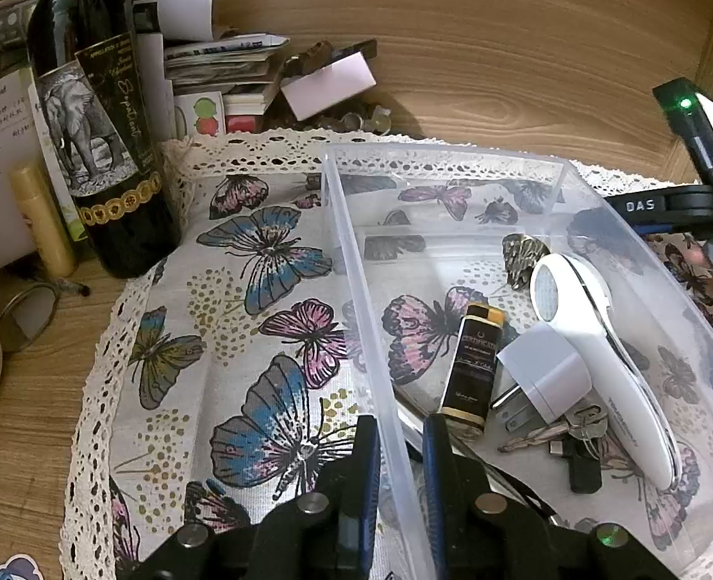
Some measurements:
Can you tell how far the spot at pixel (286, 524) is from the camera? Round it.
0.07 metres, roughly.

Can you tell how far the spot at pixel (554, 439) is from the camera? Round it.
0.16 metres, roughly.

Can you tell how far the spot at pixel (585, 489) is from the camera? Round it.
0.14 metres, roughly.

Can you tell how far the spot at pixel (399, 59) is from the camera? Round it.
0.34 metres, roughly.

Can you tell how far the spot at pixel (115, 333) is from the camera? Round it.
0.21 metres, roughly.

Can you tell how far the spot at pixel (492, 395) is from the camera? Round it.
0.17 metres, roughly.

